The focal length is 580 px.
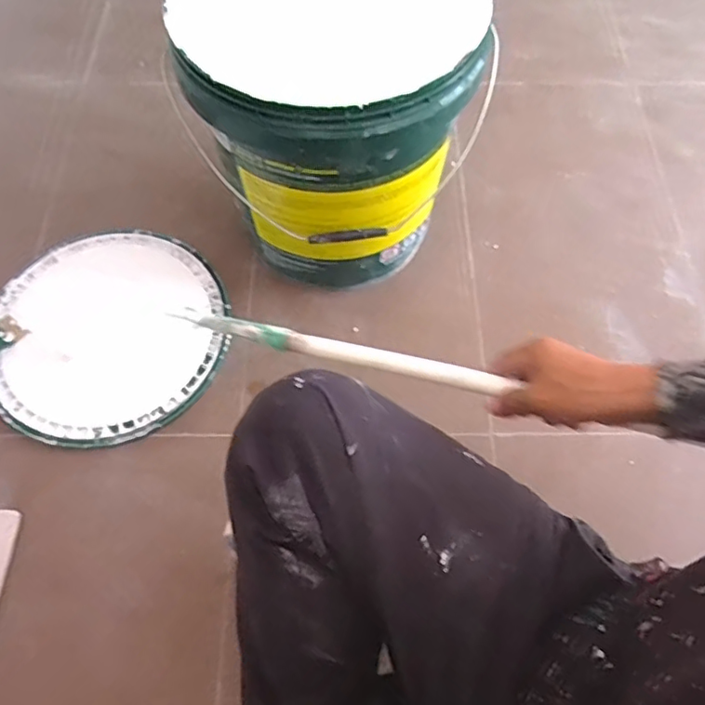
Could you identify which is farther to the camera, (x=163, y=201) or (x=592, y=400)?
(x=163, y=201)

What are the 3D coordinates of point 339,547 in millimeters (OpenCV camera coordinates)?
(-9, 144, 428)

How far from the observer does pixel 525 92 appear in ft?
3.227

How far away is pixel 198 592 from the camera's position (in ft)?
2.059

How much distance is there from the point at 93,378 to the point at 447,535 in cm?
50.2

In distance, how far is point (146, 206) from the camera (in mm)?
865

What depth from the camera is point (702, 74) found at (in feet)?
3.451

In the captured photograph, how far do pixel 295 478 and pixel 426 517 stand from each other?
104 millimetres

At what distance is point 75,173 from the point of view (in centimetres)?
91.4

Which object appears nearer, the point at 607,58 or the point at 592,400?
the point at 592,400

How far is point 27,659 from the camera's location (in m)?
0.589

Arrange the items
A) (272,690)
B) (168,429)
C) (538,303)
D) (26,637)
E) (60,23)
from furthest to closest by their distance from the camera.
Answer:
(60,23) > (538,303) > (168,429) > (26,637) > (272,690)

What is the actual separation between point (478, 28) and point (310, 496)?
448mm

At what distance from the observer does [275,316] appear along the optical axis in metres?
0.766

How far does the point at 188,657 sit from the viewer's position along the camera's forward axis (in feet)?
1.985

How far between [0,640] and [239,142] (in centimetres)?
56.4

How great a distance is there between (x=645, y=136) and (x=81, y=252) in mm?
904

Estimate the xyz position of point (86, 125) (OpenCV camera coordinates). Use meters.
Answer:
(-0.439, -0.375, 0.955)

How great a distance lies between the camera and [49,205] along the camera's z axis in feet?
2.914

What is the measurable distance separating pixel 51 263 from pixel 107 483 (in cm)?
33.8

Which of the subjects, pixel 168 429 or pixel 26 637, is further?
pixel 168 429

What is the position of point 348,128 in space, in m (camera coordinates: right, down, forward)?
(-0.004, -0.196, 0.508)

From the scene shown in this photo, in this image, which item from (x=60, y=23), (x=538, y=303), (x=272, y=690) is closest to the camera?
(x=272, y=690)
